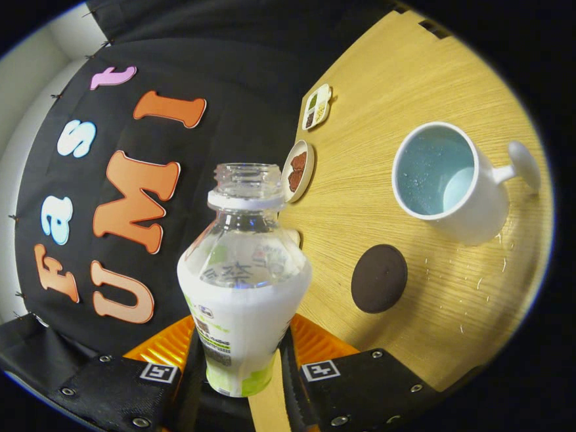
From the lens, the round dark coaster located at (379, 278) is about 253 mm away.
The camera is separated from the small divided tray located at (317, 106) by 637 mm.
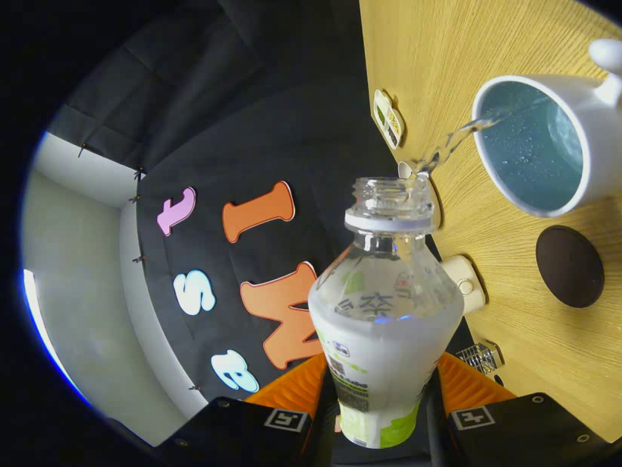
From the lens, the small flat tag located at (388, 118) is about 579 mm away.
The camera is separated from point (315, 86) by 961 mm.
